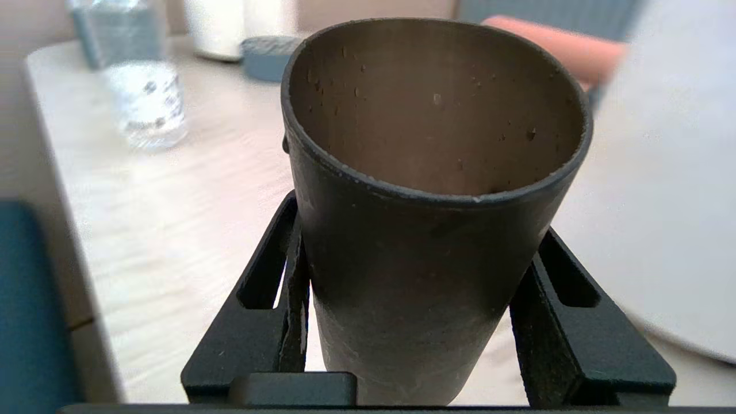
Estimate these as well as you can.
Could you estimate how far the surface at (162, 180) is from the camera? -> Approximately 0.392 meters.
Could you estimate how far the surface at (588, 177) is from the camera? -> Approximately 0.289 meters.
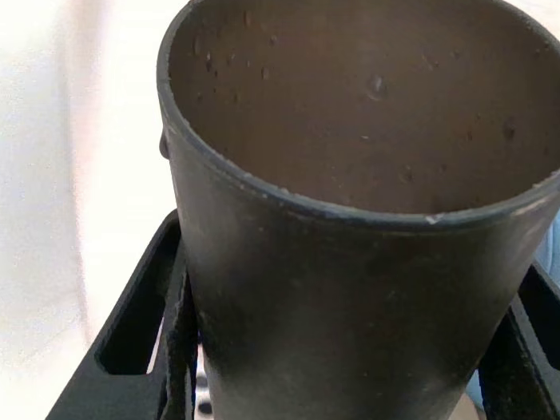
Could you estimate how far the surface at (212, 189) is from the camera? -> Approximately 0.093 meters.
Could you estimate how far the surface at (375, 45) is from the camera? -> Approximately 0.159 meters.
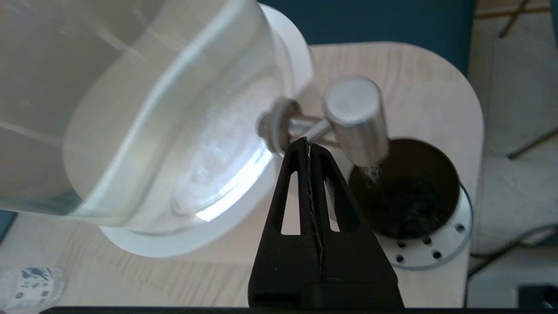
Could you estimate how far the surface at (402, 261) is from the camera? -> Approximately 0.276 meters.
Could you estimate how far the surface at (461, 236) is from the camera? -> Approximately 0.268 meters.
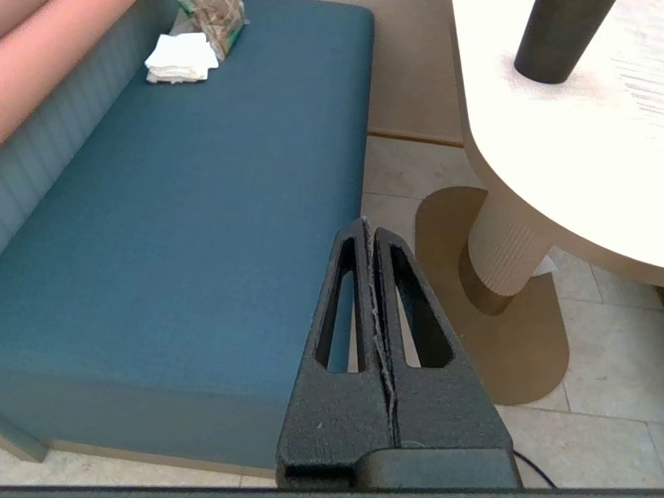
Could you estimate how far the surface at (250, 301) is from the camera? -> Approximately 0.634 meters.
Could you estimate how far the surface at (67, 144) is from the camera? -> Approximately 0.796 meters.
